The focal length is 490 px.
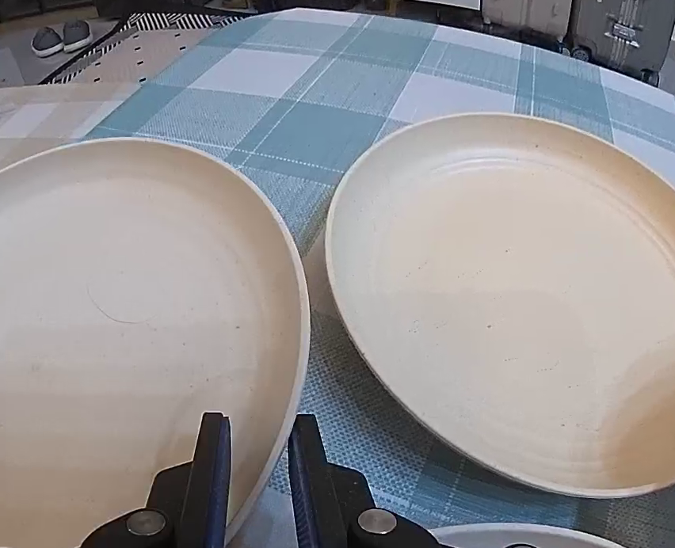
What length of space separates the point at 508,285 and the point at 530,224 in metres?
0.038

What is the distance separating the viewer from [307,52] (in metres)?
0.350

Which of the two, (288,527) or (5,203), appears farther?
(5,203)

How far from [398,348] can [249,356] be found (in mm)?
53

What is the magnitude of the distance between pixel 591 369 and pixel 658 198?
4.28 inches

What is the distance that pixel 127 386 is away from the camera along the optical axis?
0.156 metres

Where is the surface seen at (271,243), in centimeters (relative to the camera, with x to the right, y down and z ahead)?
(-2.4, -1.1, 17.5)

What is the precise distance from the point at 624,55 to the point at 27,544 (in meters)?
1.764

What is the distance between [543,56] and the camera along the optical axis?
36.7 centimetres

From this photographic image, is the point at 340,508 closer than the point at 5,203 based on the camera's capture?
Yes

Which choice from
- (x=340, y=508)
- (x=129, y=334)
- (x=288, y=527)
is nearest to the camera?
(x=340, y=508)

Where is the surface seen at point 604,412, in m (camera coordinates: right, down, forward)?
(0.101, 0.048, 0.156)

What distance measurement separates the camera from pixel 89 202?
20.1 cm

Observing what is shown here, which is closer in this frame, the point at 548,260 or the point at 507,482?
the point at 507,482

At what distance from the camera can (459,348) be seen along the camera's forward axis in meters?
0.173

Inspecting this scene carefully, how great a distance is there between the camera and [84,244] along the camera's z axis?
191 mm

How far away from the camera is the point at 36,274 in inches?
7.22

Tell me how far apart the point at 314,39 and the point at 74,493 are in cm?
36.4

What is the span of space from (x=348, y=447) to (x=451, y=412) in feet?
0.121

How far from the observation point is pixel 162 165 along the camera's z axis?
0.202 metres

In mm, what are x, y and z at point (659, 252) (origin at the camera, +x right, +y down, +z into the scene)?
(159, -14, 199)

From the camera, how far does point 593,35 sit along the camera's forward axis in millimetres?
1281

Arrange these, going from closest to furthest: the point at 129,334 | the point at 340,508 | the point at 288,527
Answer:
the point at 340,508
the point at 288,527
the point at 129,334
